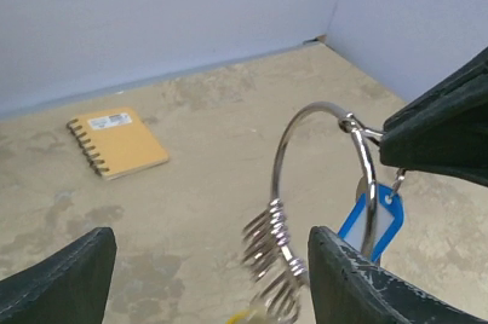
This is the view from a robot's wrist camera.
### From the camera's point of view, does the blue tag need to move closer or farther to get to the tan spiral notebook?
Farther

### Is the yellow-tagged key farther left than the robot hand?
No

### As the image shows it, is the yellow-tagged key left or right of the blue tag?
Left

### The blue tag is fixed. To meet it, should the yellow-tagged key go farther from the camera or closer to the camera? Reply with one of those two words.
Closer

